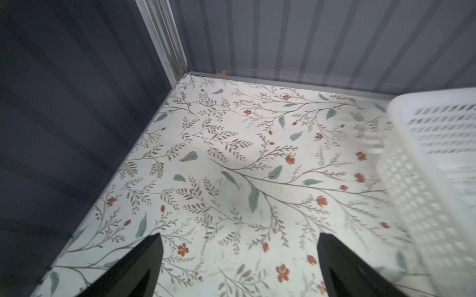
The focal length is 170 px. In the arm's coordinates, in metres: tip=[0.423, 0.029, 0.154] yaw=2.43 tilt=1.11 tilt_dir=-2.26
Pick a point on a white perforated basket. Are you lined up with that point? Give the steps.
White perforated basket: at (427, 161)
Spot straight below the gripper: (243, 264)
Offset right in the picture: about 0.173 m
Offset up in the picture: about 0.066 m
Picture right, in the arm's axes = (cos(yaw), sin(yaw)) = (cos(2.43), sin(2.43)) = (-0.757, 0.653)
Picture up, in the arm's axes = (-sin(yaw), cos(yaw)) = (-0.653, -0.757)
Move = offset right * picture right + offset up * picture up = 0.173 * (-0.757, 0.653) + 0.066 * (-0.653, -0.757) = (-0.174, 0.063) m
Target = tip + move = (0.423, 0.029) + (-0.174, 0.063) = (0.249, 0.092) m
Length of the move = sqrt((-0.174)^2 + 0.063^2) = 0.185 m
Lined up (within 0.02 m)? 0.185 >= 0.02, so no
